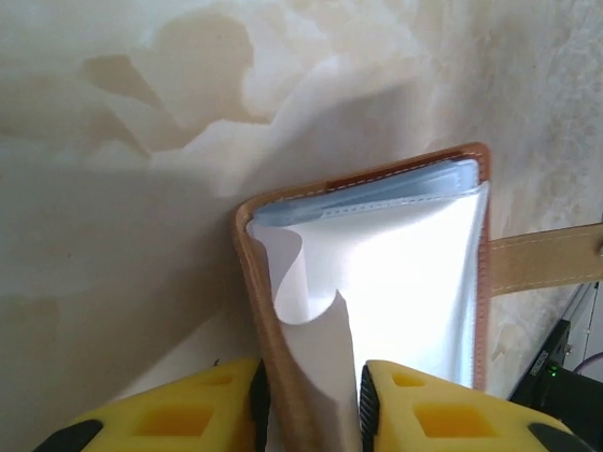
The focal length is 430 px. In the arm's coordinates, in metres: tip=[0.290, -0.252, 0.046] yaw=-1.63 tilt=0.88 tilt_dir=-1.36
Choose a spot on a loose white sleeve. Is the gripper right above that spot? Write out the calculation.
Loose white sleeve: pixel (322, 377)
Where the gripper would land: (315, 378)
Gap right in the picture ≈ -0.001 m
Gap up in the picture ≈ 0.003 m
Picture right, in the arm's axes = (cos(yaw), sin(yaw)) = (cos(-1.63), sin(-1.63)) = (-0.059, -0.998)
Picture up, in the arm's axes = (-sin(yaw), cos(yaw)) = (0.998, -0.059)
Move = gap right × picture right + gap up × picture up = -0.001 × (-0.059, -0.998) + 0.003 × (0.998, -0.059) = (0.003, 0.001) m
Goal = tip + move = (0.290, -0.252) + (0.003, 0.001) = (0.293, -0.251) m
Length of the move = √(0.003² + 0.001²) = 0.003 m
Lined up (within 0.02 m)? 0.003 < 0.02, so yes
